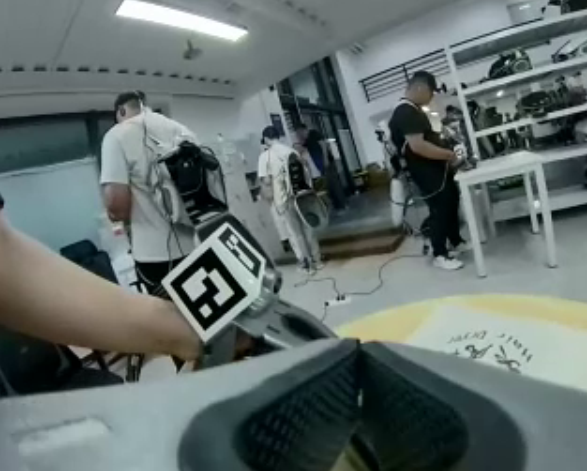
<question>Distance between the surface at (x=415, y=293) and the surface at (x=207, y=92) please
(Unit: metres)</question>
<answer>They're about 3.93 m apart.</answer>
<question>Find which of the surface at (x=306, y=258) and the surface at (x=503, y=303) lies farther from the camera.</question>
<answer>The surface at (x=306, y=258) is the more distant one.</answer>
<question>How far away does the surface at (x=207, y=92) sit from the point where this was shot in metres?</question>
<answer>About 3.95 m.</answer>
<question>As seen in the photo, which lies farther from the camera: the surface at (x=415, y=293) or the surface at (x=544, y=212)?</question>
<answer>The surface at (x=415, y=293) lies farther out.</answer>
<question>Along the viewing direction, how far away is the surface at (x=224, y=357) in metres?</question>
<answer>About 0.25 m from the camera.</answer>
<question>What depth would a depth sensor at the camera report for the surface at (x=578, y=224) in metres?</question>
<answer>It's about 1.73 m away.</answer>
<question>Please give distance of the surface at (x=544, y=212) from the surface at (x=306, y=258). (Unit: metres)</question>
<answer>Best guess: 2.63 m.</answer>
